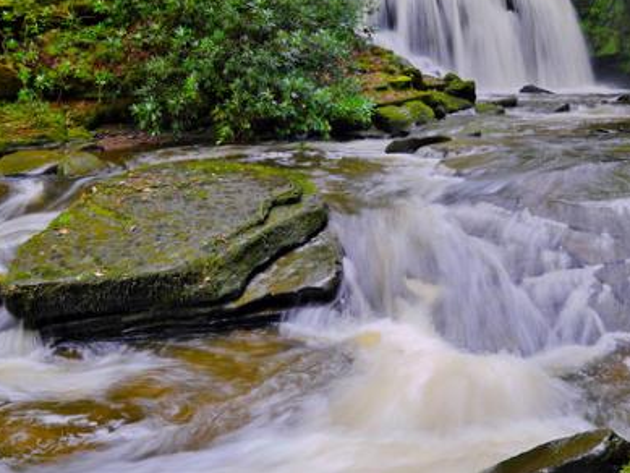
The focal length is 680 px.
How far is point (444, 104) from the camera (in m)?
5.051
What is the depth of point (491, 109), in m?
4.695
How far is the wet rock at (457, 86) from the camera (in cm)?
504.3
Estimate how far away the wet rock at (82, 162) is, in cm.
385.7
